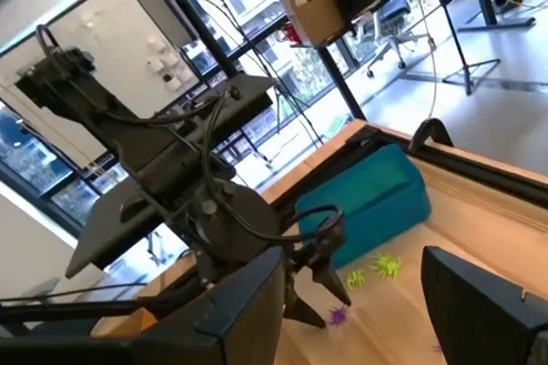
**Is the purple spider decoration located at (337, 312) beyond where the jaws end up after a 15 inches advance along their pointing direction?**
No.

